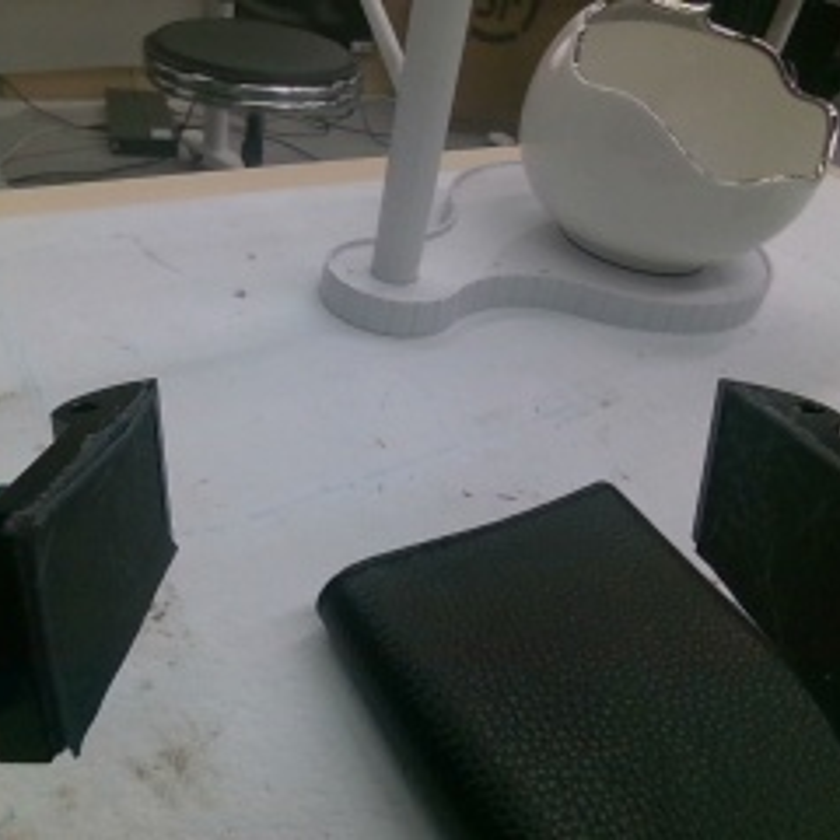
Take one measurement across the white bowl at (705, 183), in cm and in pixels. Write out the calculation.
True size: about 12.7 cm
Edges: (540, 64), (793, 219)
Apparent size = sqrt((793 - 540)^2 + (219 - 64)^2) = 297 px
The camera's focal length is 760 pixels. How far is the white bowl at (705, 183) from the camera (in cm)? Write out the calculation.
Depth = focal length * true size / apparent size = 760 * 12.7 / 297 = 32.5 cm
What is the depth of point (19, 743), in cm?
7.2
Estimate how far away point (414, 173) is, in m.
0.287
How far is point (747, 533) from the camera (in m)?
0.098
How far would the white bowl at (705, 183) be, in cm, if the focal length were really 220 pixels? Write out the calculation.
Depth = focal length * true size / apparent size = 220 * 12.7 / 297 = 9.4 cm
